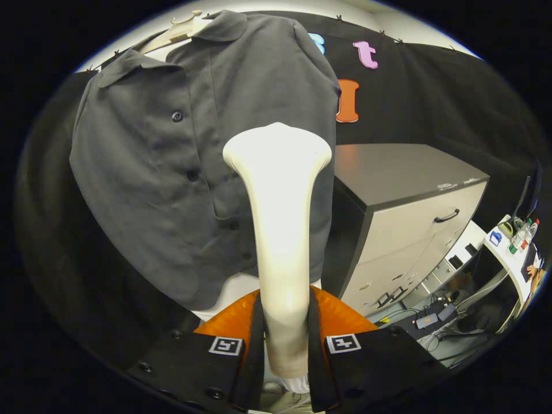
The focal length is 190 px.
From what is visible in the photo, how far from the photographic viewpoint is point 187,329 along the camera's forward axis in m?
1.033

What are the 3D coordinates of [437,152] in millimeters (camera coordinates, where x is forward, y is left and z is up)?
(452, -560, 231)

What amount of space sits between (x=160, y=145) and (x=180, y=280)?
29.0 centimetres

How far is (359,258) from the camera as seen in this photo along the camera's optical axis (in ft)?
1.141

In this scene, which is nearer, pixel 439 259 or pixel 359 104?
pixel 439 259

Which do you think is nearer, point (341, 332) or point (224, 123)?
point (341, 332)

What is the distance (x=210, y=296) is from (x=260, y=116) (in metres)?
0.411

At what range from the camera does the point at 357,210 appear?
283 millimetres

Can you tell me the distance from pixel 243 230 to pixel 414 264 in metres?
0.601

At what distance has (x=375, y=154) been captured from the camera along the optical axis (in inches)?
16.81

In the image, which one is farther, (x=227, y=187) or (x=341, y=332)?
(x=227, y=187)

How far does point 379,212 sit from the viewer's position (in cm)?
26.1

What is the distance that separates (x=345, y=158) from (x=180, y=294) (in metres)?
0.513

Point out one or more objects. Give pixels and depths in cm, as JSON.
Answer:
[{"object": "shirt", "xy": [172, 172], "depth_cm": 24.3}, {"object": "garment steamer", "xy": [281, 230], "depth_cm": 11.5}]

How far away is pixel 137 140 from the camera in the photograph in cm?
20.4

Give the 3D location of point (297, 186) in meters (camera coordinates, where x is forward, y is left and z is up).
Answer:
(0.122, -0.014, 0.016)

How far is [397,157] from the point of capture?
405mm

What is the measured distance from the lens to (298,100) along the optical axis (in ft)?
0.755
